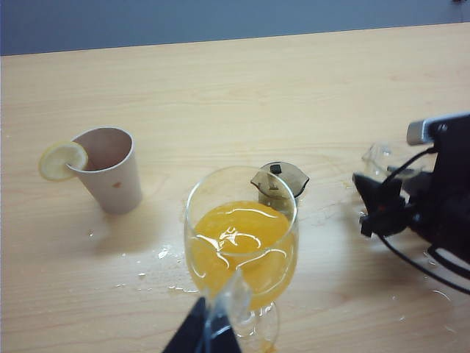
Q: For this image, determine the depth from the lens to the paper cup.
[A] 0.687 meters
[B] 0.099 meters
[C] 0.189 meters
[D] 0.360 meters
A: [D]
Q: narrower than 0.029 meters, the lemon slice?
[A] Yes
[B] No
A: [B]
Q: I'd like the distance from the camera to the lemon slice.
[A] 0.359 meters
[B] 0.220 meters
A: [A]
